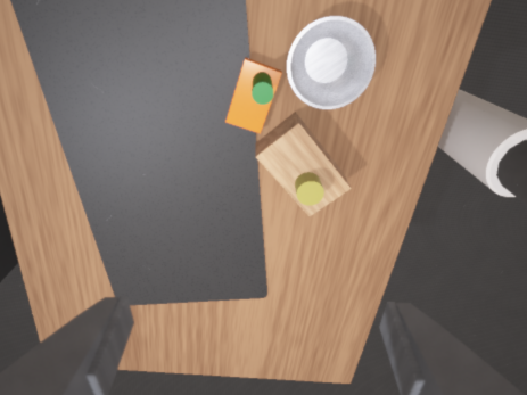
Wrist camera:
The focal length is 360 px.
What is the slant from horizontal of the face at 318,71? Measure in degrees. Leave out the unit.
0
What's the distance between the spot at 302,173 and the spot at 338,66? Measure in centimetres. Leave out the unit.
12.1
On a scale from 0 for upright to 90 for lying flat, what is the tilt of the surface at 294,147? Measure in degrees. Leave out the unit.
90
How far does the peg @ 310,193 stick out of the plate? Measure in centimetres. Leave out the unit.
2.3
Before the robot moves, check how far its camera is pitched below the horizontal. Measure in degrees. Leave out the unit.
61
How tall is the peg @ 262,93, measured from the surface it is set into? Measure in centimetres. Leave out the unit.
5.6
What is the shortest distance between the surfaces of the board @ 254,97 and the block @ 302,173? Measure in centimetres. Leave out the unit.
0.9
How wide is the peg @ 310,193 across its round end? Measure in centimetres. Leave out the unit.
3.0
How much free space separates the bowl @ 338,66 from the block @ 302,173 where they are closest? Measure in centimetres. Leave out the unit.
1.9
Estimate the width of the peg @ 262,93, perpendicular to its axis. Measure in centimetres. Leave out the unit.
2.1
